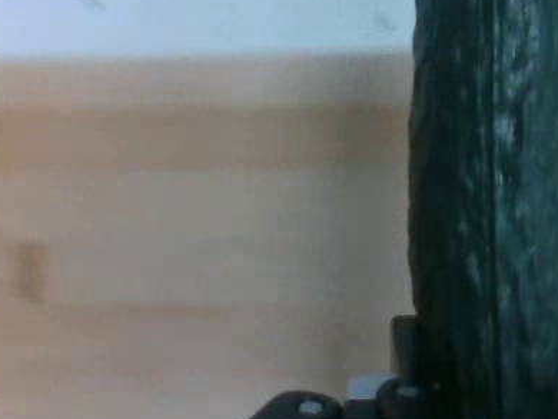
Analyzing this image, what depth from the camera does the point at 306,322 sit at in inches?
11.18

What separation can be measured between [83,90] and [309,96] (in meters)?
0.08

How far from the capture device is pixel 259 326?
287mm

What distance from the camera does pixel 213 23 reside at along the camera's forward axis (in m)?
0.33

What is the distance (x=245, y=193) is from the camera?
0.30 m

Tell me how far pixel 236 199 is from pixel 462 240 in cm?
15.9

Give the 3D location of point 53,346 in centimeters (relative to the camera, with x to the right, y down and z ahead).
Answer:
(-7.5, 4.6, 29.9)

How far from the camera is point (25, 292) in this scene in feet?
1.00

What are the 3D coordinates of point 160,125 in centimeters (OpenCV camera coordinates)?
(-4.2, -3.0, 31.3)

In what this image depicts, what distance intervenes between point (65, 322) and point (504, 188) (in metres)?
0.19

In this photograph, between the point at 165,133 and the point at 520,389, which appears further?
the point at 165,133

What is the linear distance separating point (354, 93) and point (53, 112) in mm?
110

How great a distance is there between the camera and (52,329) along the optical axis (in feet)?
0.98

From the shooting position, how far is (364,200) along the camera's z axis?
0.29 m

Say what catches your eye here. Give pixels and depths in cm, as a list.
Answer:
- cucumber (498, 195): 14.6 cm

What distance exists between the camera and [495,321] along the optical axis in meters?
0.14
